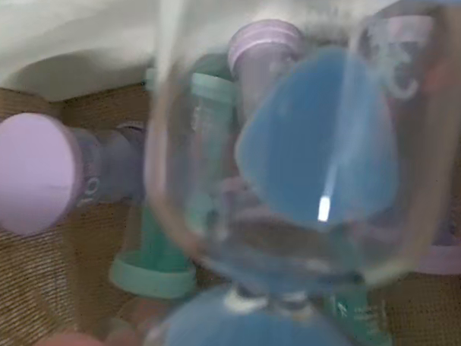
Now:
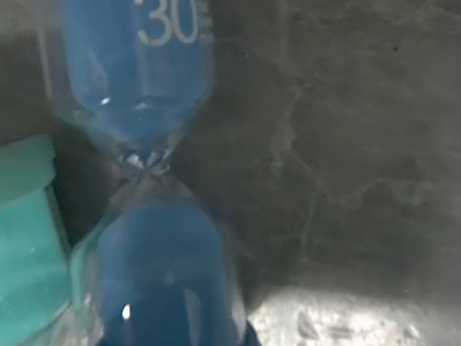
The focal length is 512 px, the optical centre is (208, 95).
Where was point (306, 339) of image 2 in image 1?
out of view
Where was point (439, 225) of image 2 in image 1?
out of view
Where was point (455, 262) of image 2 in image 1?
out of view
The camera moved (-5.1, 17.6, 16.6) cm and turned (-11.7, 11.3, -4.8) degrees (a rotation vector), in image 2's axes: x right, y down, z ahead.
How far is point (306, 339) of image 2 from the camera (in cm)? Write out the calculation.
Same point in image 1: out of view, so can't triangulate
Estimated depth ≈ 13.6 cm
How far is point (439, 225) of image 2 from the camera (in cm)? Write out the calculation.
Same point in image 1: out of view, so can't triangulate
Estimated depth ≈ 13.0 cm
